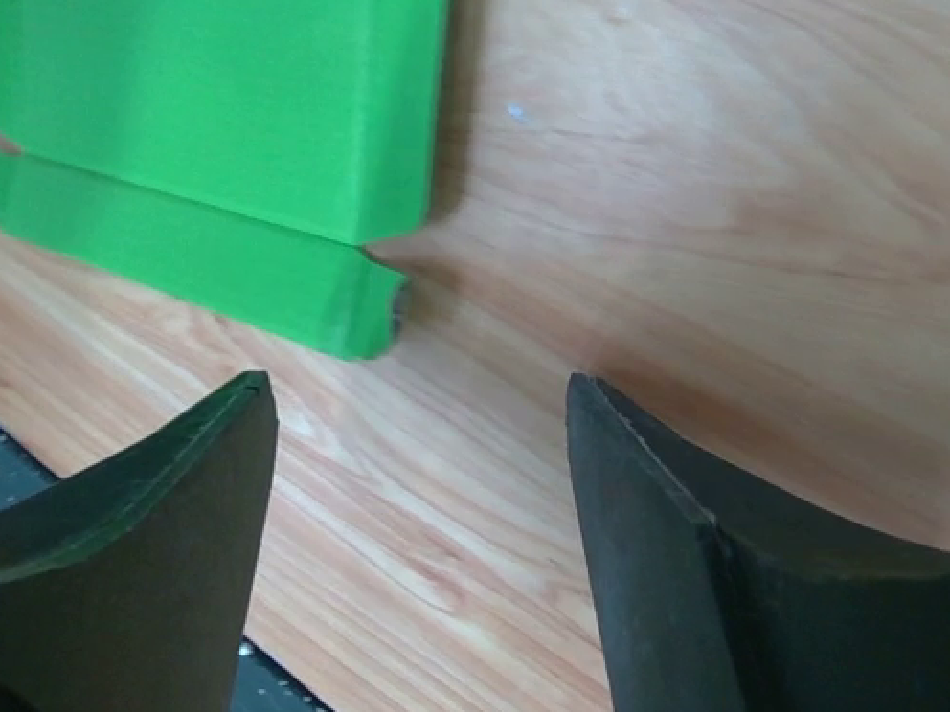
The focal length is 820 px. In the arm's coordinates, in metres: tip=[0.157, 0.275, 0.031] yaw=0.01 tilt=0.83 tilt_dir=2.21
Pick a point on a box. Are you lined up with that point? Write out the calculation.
Box: pixel (200, 52)
Spot straight below the gripper: (453, 362)
Offset right in the image ≈ -0.063 m
Offset up in the image ≈ 0.063 m
Image right, in the arm's axes = (cos(yaw), sin(yaw)) = (cos(0.01), sin(0.01)) = (1.000, 0.010)
Image up, in the arm's axes = (-sin(yaw), cos(yaw)) = (-0.010, 1.000)
Move = offset right × image right + offset up × image up = -0.063 × (1.000, 0.010) + 0.063 × (-0.010, 1.000) = (-0.064, 0.062) m
Target = tip + move = (0.157, 0.275) + (-0.064, 0.062) = (0.093, 0.337) m
Distance to move = √((-0.064)² + 0.062²) = 0.089 m
Lined up (within 0.02 m)? 0.089 ≥ 0.02, so no
